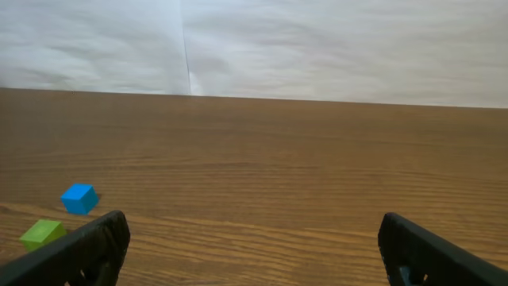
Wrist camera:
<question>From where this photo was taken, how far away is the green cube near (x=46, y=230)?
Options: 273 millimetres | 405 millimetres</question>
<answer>273 millimetres</answer>
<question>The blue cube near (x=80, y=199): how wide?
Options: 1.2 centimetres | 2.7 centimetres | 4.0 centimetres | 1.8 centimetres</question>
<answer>4.0 centimetres</answer>
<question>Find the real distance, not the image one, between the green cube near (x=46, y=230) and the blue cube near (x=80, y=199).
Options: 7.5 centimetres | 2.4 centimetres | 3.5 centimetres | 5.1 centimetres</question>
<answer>5.1 centimetres</answer>
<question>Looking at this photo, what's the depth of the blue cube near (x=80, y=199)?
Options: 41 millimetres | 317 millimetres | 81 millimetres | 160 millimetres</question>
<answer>317 millimetres</answer>
